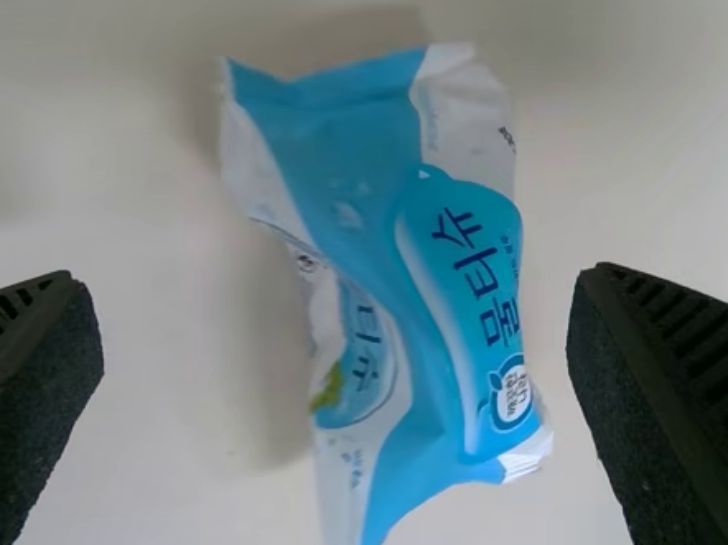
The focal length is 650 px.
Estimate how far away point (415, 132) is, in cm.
16.0
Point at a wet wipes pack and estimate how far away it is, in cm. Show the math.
Location: (376, 162)
Edges: (356, 63), (412, 507)
Apparent size = sqrt((412 - 356)^2 + (507 - 63)^2) = 448 px
Real size ≈ 11.5 cm
Distance from the camera = focal length * real size / apparent size = 650 * 11.5 / 448 = 16.7 cm
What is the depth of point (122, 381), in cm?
17.6
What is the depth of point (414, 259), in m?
0.146
